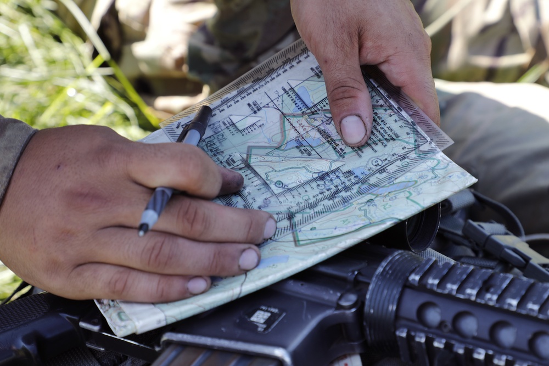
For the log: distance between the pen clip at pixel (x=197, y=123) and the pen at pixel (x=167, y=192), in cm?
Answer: 10.6 cm
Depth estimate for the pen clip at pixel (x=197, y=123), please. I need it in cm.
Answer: 53.1 cm
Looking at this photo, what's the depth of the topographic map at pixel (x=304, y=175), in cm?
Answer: 51.3 cm
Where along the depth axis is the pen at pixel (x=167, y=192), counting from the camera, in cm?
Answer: 43.5 cm
